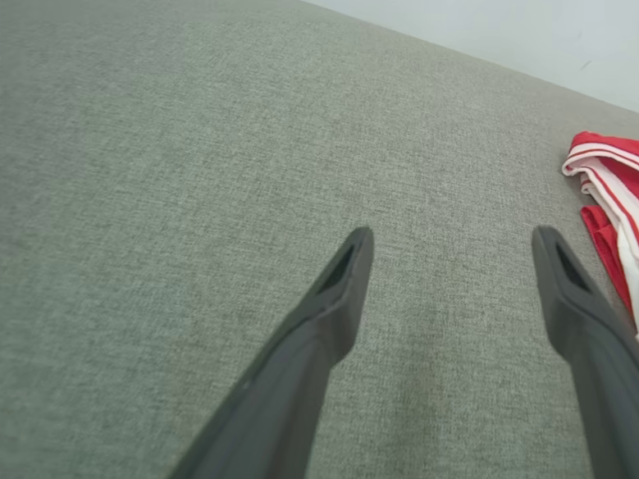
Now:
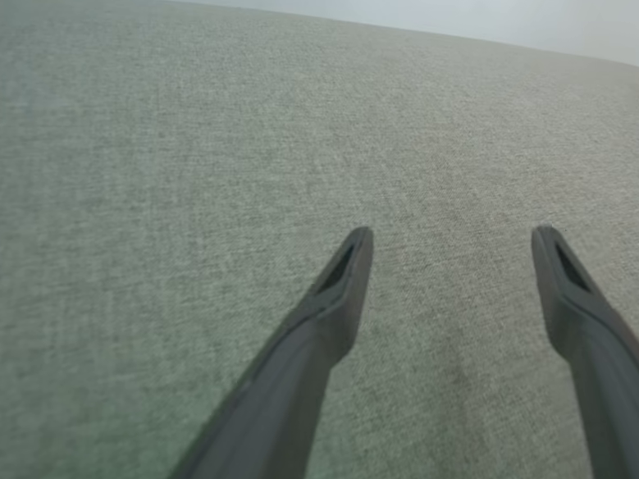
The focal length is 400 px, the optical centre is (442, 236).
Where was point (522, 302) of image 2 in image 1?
out of view
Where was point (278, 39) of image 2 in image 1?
[554, 103]
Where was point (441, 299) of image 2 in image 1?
out of view
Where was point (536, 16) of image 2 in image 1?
out of view
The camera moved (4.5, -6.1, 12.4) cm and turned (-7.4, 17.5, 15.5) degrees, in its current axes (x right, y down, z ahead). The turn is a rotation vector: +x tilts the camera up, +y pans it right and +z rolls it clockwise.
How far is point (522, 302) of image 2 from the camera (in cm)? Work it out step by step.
Same point in image 1: out of view, so can't triangulate
Depth ≈ 14.7 cm
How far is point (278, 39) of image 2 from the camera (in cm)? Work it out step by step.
Same point in image 1: (554, 103)
Lens distortion: small
Corrected for the turn = (554, 103) rotated by (7.4, -17.5, -15.5) degrees = (385, 37)
Parallax in x = 385 - 278 = 107 px
Pixels from centre = 385 - 442 = -57 px
Depth = (focal length · move right - pixels from centre · move ahead) / parallax = (400 · 4.5 - (-57) · 12.4) / 107 = (1800 - (-706.8)) / 107 = 2506.8 / 107 = 23.4 cm
